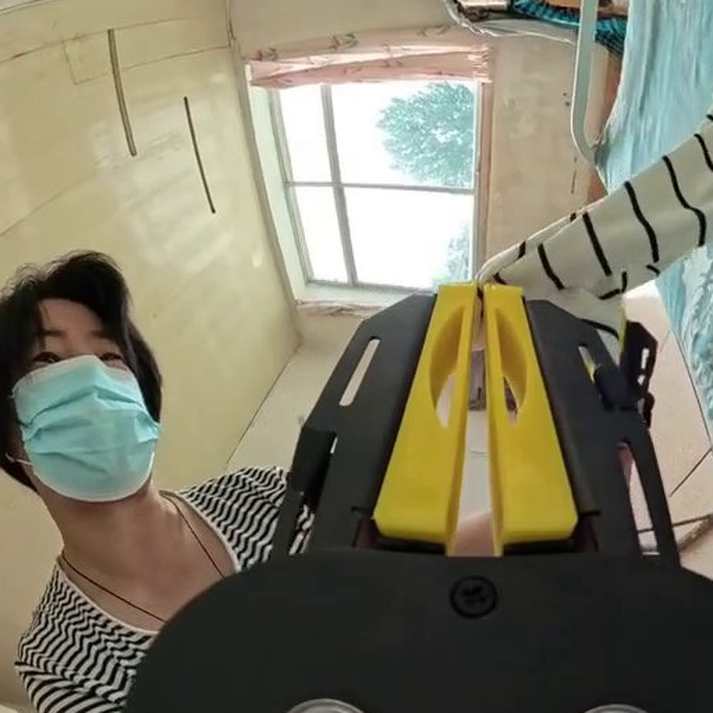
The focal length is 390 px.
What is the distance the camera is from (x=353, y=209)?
168.32 inches

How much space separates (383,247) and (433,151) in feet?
4.468

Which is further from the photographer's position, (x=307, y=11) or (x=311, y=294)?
(x=311, y=294)

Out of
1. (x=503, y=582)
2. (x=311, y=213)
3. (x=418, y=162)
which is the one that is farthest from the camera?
(x=311, y=213)

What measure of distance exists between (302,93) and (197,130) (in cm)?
113.7

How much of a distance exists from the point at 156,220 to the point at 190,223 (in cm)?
43.0

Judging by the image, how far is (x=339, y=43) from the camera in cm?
278.5

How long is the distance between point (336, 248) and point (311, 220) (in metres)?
0.466

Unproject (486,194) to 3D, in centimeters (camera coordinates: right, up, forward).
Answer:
(118.5, 152.8, 332.1)

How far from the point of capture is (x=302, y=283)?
526.6 cm

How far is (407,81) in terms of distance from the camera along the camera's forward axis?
2.820m

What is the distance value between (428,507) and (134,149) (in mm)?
3665

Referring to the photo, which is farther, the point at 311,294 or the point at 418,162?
the point at 311,294

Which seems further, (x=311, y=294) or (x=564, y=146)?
(x=311, y=294)

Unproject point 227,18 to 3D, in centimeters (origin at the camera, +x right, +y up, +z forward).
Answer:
(-153.4, 315.7, 293.1)

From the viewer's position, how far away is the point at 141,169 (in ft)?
9.437

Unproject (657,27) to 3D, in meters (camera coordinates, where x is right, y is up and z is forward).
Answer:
(0.528, 0.619, 0.405)

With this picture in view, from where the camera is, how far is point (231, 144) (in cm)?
377.2

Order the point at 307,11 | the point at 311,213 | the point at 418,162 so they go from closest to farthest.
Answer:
the point at 307,11, the point at 418,162, the point at 311,213

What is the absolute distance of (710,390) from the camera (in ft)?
1.094

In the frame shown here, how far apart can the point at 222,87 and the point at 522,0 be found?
9.814ft

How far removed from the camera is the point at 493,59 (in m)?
2.403

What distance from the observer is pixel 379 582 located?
53mm
